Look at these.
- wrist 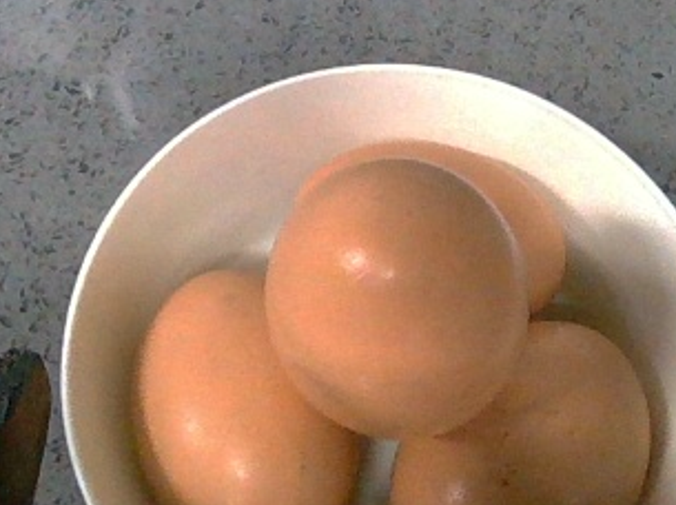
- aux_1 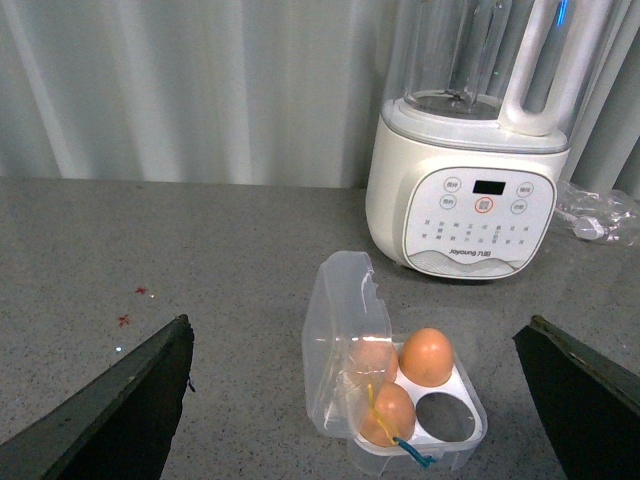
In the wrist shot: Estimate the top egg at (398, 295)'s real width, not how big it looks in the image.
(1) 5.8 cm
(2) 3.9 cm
2
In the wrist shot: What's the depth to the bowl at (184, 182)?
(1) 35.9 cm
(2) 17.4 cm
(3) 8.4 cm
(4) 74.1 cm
2
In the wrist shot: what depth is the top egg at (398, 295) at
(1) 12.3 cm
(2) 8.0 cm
1
